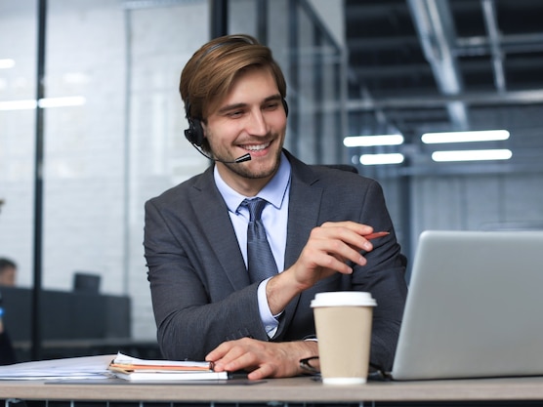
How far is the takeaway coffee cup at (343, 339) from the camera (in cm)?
200.4
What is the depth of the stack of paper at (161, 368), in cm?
218.8
